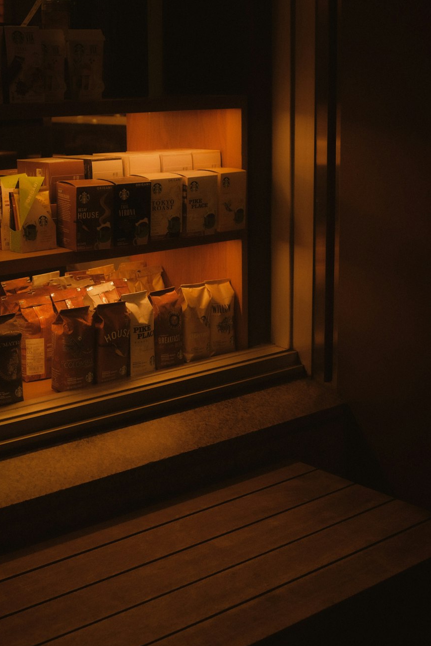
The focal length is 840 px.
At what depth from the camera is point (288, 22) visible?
2.61 metres

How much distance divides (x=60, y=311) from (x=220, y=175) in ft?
2.18

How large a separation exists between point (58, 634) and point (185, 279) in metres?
1.48

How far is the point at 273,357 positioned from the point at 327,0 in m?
1.13

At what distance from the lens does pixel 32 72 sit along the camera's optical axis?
7.23ft

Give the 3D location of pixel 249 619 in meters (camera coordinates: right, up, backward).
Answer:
(0.07, -0.62, -1.77)

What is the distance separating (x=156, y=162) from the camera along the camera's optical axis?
265 centimetres

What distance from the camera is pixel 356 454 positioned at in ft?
9.07

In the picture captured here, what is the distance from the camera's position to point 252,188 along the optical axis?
277 cm

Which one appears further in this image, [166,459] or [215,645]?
[166,459]

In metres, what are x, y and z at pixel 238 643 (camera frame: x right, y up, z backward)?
(0.05, -0.64, -1.68)

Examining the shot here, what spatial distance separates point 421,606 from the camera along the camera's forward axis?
2424mm

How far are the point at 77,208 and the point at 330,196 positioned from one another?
803 mm

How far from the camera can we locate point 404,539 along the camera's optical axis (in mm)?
2090

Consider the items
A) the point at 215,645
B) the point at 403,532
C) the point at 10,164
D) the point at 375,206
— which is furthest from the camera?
the point at 10,164

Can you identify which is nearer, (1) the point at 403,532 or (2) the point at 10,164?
(1) the point at 403,532

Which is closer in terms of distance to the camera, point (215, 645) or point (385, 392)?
point (215, 645)

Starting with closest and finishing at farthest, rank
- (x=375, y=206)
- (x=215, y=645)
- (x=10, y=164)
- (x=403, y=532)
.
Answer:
(x=215, y=645) < (x=403, y=532) < (x=375, y=206) < (x=10, y=164)

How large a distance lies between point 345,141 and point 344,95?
0.14 m

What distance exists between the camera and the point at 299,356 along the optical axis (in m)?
2.86

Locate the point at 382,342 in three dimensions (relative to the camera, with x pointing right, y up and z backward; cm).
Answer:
(52, -6, -260)

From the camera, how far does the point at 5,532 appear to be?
6.77ft

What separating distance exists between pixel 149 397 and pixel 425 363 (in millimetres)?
829
